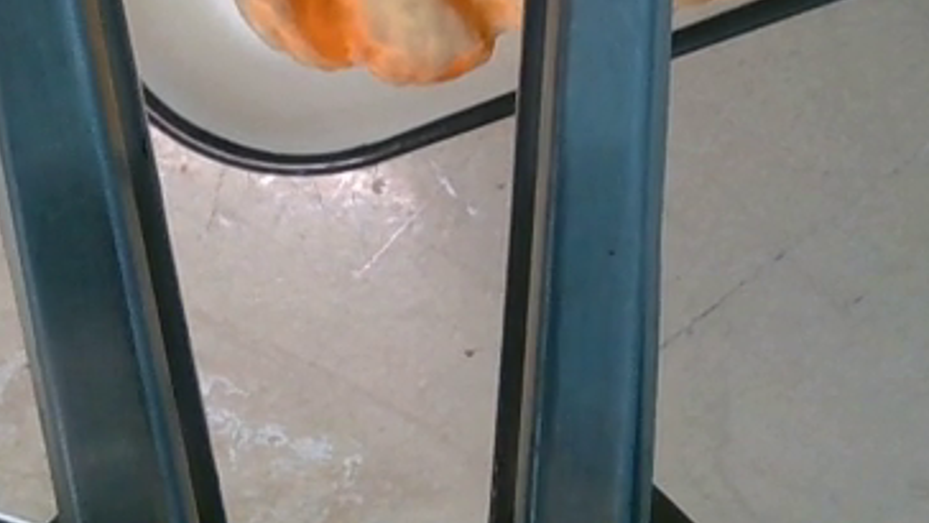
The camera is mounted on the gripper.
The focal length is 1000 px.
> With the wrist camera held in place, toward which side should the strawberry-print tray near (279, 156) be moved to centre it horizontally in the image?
Right
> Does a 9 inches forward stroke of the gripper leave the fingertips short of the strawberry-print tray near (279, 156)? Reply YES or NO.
NO
